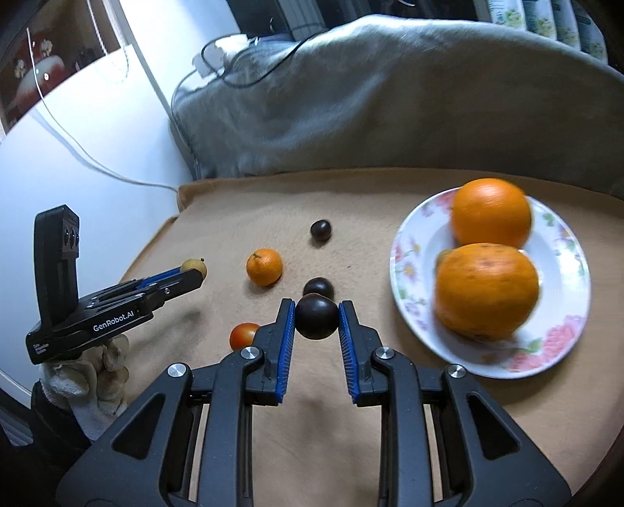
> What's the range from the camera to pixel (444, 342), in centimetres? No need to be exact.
About 12 cm.
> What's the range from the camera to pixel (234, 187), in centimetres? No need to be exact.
About 40 cm.
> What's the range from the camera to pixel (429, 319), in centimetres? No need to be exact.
About 14 cm.
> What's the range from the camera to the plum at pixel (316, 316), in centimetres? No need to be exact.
About 11 cm.
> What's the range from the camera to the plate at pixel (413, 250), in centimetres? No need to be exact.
About 18 cm.
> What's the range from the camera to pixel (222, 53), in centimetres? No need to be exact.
About 25 cm.
